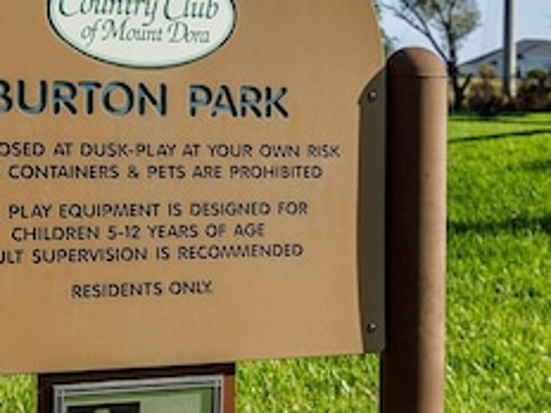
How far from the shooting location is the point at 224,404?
3353 mm

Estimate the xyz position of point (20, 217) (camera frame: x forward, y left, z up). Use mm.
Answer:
(3126, 530, -24)

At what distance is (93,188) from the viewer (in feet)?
10.4

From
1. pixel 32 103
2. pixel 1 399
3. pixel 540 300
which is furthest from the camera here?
pixel 540 300

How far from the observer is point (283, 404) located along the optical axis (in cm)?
602

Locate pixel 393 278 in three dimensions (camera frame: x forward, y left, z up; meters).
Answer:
(3.43, -0.28, -0.17)

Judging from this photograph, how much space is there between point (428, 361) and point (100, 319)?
77cm

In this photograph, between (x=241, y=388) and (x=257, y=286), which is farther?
(x=241, y=388)

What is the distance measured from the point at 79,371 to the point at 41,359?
0.30 ft

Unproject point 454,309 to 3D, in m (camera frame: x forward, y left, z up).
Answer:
(7.81, -0.96, -0.55)

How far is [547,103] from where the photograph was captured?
38301 mm

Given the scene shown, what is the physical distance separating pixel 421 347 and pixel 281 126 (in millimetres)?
609

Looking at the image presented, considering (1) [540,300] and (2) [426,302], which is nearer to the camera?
(2) [426,302]

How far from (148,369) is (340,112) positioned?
73cm

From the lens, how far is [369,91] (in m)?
3.43

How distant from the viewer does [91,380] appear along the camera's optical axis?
3231 mm

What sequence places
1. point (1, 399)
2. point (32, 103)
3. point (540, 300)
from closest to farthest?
point (32, 103) < point (1, 399) < point (540, 300)

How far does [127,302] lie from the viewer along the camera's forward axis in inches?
127

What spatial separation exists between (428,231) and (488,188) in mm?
8495

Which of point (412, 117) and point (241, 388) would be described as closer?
point (412, 117)

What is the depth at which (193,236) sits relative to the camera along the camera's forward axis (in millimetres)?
3261

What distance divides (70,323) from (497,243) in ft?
21.4

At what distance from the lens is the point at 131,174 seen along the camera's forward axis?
3.20 metres
